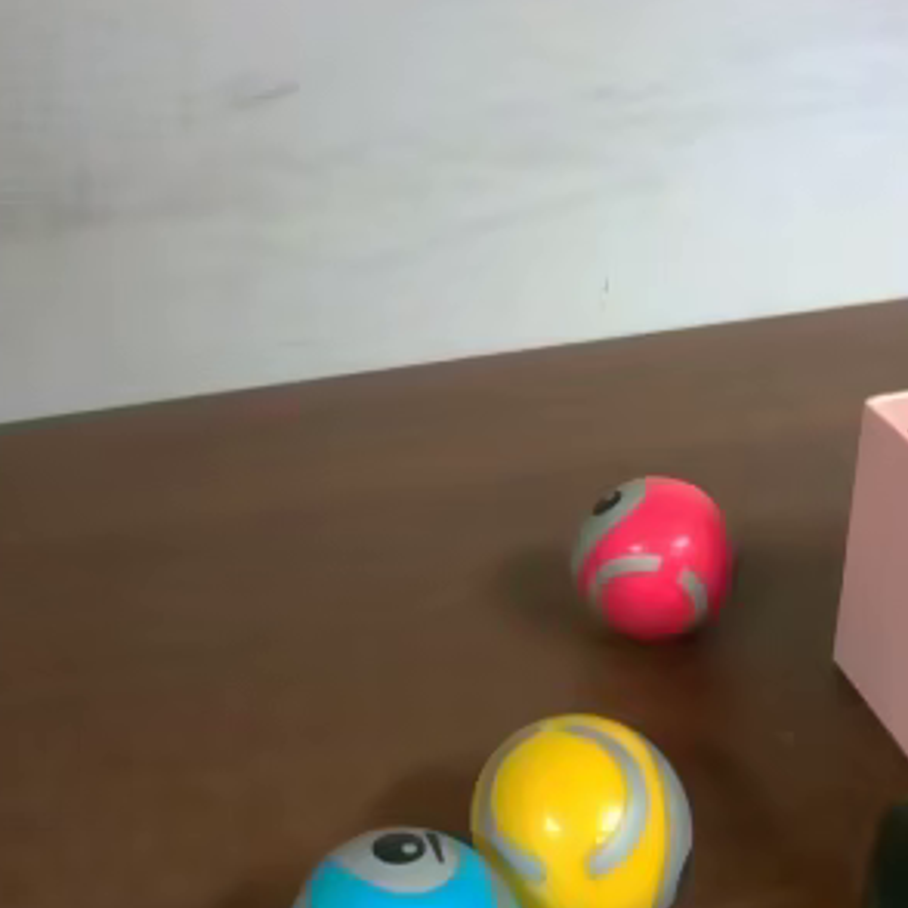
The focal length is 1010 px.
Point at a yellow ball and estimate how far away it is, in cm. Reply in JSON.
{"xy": [579, 795], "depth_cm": 25.0}
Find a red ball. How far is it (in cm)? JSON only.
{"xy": [656, 554], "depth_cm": 34.8}
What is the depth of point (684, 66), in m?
0.550
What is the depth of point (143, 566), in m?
0.468
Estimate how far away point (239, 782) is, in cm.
34.2
